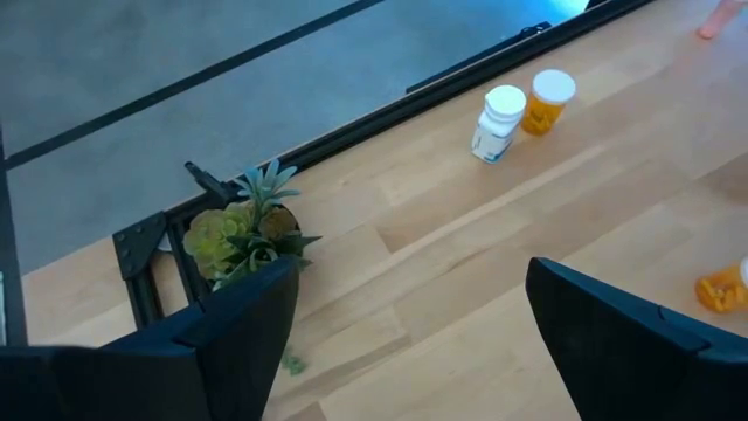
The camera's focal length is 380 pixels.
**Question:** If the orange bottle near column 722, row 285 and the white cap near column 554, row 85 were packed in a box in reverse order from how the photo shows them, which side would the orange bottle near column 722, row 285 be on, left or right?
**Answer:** Left.

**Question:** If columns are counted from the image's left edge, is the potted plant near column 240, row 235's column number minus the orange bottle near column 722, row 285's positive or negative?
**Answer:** Negative.

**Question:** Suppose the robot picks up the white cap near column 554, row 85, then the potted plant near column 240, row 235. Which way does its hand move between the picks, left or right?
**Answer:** Left.

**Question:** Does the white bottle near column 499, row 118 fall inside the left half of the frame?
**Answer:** No.

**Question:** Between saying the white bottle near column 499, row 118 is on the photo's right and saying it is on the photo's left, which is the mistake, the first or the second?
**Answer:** The second.

